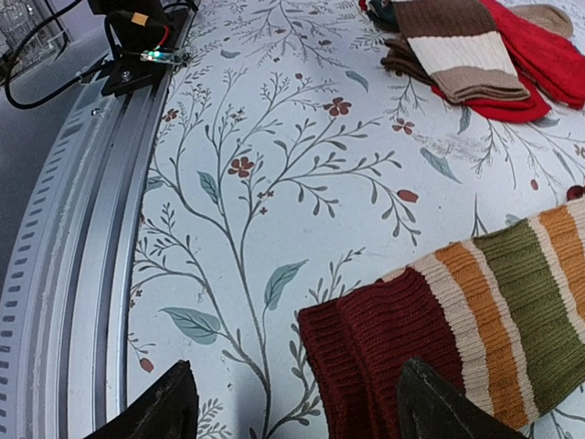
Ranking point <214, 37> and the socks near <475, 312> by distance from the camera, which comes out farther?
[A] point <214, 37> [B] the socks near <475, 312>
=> A
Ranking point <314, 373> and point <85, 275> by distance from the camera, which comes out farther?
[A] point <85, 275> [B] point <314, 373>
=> A
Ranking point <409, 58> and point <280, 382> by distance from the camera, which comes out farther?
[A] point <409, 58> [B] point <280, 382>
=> A
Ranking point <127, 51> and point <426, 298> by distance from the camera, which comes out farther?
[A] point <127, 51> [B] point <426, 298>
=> A
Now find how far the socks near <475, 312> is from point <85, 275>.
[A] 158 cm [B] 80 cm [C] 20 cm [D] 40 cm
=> C
